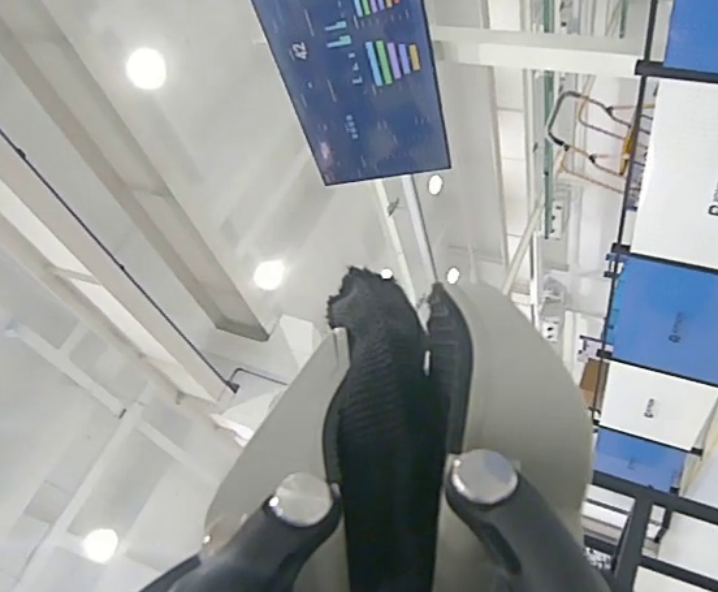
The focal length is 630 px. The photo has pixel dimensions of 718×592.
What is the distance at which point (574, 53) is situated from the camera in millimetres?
3775

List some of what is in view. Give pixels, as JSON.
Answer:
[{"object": "black fabric-covered cable", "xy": [380, 428]}]

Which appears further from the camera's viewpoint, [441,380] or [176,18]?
[176,18]

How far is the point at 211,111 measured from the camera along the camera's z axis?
458.3 cm

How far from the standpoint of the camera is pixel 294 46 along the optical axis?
10.022 ft

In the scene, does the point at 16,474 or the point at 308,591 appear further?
the point at 16,474

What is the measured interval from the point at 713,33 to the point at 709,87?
28.5 cm

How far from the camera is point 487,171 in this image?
19.558 feet

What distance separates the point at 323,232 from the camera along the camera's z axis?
5.597 meters

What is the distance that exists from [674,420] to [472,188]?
287.1cm

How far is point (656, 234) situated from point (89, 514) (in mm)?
4534

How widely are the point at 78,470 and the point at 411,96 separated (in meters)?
3.675

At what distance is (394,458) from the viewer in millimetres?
104

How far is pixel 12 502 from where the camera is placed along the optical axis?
4.423 metres

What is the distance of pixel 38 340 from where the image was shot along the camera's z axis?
4460 millimetres

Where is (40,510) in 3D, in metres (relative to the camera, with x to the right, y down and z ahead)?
(-2.304, 1.541, 4.586)

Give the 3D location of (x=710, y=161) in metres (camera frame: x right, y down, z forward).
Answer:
(1.848, -0.722, 3.161)

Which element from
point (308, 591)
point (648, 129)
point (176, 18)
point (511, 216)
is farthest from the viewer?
point (511, 216)
